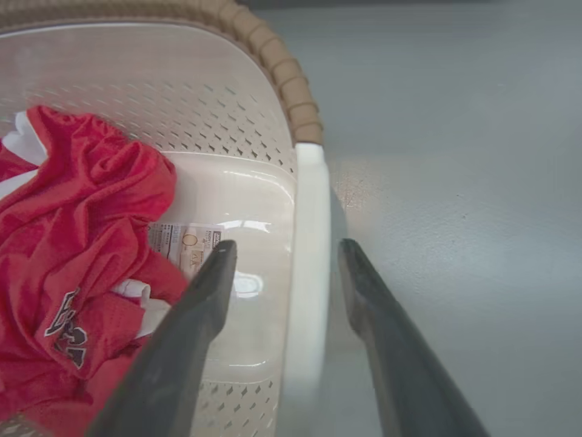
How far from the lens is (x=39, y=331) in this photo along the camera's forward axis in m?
0.152

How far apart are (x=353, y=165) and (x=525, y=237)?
121mm

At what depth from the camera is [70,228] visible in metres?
0.172

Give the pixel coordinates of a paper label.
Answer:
[185, 240]

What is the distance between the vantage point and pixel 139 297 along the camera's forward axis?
18.8 cm

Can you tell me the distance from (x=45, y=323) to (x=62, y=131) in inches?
4.45

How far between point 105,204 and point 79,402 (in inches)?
4.38

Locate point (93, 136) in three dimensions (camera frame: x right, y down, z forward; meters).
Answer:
(-0.122, -0.051, 0.191)

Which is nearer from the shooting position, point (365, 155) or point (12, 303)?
point (12, 303)

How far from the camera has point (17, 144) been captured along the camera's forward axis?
18.5cm

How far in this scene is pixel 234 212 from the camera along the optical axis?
0.216 metres

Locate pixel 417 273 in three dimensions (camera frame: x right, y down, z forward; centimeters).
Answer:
(8.4, 3.7, 19.7)

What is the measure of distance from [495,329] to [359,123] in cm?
16.4

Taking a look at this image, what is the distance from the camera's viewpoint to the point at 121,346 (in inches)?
6.90

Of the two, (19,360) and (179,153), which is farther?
(179,153)

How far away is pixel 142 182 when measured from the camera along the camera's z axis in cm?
18.4

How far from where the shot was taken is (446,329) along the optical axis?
0.190m
